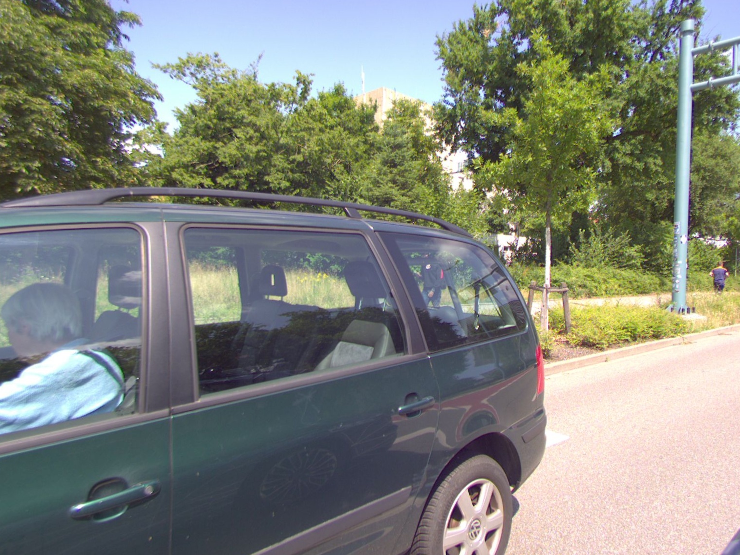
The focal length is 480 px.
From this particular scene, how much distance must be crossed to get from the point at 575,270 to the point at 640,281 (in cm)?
486

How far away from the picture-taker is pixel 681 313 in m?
11.2

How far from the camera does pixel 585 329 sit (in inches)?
339

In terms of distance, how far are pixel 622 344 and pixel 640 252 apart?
664 inches

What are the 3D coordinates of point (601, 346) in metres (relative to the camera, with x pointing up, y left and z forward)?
(-1.19, -4.15, 8.62)

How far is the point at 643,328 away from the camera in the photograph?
377 inches

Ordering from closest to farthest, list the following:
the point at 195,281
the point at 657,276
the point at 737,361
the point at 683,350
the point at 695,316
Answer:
the point at 195,281 < the point at 737,361 < the point at 683,350 < the point at 695,316 < the point at 657,276

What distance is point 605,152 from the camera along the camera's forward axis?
76.3ft

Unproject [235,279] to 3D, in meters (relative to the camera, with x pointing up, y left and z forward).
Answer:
(-0.01, 0.45, 1.63)

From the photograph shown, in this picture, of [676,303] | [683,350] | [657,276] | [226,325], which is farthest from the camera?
[657,276]

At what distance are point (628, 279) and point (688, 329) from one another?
1250 cm

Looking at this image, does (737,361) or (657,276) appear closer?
(737,361)

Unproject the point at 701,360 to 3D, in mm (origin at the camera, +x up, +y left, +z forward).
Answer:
(-1345, -5560, 8024)

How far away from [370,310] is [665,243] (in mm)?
28303

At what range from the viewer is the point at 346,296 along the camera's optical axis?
7.44ft

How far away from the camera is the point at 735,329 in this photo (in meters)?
12.4

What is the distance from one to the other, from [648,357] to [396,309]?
6.61m

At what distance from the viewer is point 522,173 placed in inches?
340

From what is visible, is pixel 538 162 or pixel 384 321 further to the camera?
pixel 538 162

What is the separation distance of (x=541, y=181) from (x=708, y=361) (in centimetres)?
405

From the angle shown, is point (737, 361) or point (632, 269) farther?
point (632, 269)

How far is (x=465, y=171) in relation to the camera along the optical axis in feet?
29.6

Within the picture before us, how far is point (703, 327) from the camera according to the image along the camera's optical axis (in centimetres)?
1122
